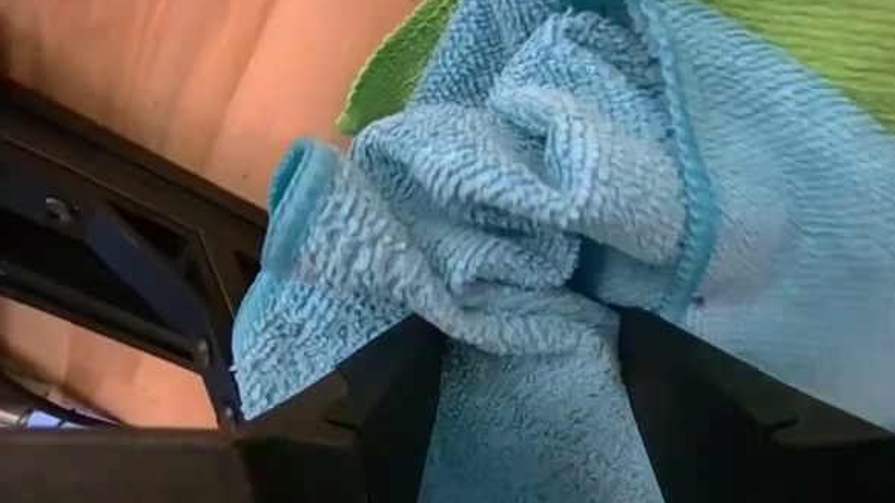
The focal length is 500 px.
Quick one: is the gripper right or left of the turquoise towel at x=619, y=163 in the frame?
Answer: left
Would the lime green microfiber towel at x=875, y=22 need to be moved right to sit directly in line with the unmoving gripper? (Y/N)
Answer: N
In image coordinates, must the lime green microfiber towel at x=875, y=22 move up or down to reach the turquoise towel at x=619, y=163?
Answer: down
